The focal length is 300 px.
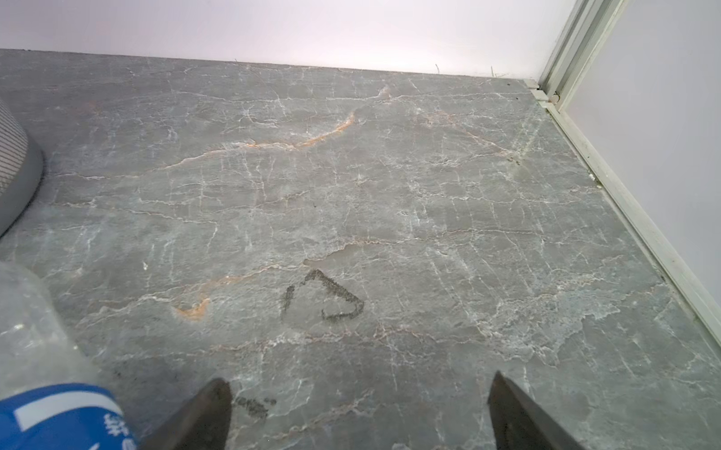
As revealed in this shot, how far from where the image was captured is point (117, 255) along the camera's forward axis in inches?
7.72

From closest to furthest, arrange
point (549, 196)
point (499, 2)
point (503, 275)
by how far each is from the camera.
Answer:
point (503, 275) → point (549, 196) → point (499, 2)

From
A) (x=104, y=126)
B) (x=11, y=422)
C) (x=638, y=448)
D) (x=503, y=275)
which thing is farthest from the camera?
(x=104, y=126)

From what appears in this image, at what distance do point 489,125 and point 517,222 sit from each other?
126 mm

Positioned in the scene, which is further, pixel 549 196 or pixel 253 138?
pixel 253 138

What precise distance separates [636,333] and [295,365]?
0.204 metres

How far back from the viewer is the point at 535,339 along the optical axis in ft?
0.585

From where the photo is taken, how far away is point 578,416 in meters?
0.155

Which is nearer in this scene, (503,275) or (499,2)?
(503,275)

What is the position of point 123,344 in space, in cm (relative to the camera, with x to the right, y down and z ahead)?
(-12.7, 6.0, 16.3)

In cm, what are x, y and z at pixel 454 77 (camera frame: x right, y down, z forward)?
(11.8, -17.3, 37.7)

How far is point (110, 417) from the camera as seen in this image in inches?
4.37

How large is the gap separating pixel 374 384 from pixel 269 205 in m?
0.139

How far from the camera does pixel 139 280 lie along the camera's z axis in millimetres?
187

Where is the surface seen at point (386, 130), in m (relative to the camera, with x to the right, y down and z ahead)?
(0.026, -0.087, 0.298)

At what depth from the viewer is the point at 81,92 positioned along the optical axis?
310 mm

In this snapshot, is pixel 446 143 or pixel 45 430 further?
pixel 446 143

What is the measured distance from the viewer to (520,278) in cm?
20.3

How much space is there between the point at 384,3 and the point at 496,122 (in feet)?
0.633

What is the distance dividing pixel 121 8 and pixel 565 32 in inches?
21.42

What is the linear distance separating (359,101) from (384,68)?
0.116 metres

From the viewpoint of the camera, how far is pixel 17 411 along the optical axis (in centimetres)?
9.5

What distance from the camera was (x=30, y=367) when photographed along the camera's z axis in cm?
10.8
